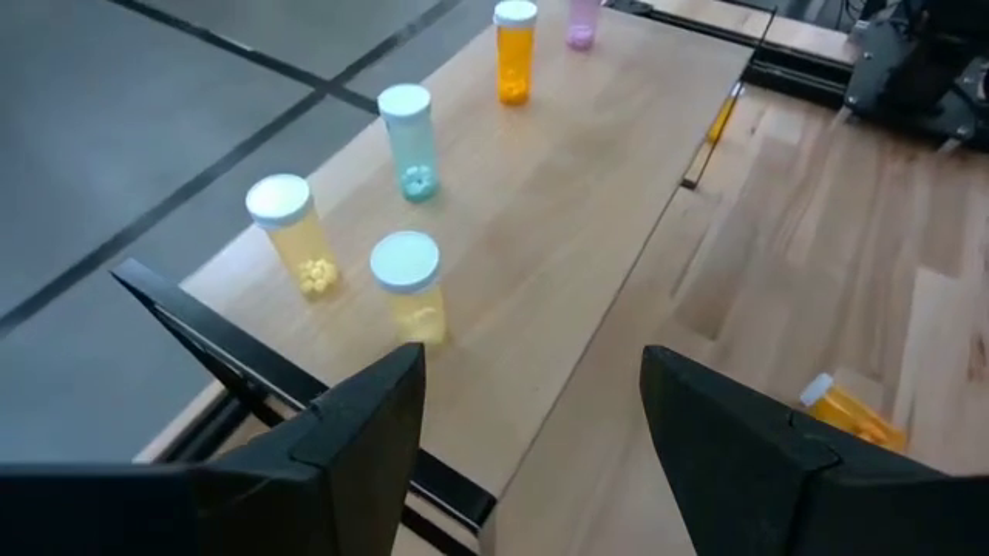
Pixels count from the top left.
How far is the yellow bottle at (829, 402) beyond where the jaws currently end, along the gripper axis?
0.212 m
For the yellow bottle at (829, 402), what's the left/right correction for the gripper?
0.229 m to the right
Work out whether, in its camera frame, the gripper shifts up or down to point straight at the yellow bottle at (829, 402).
down
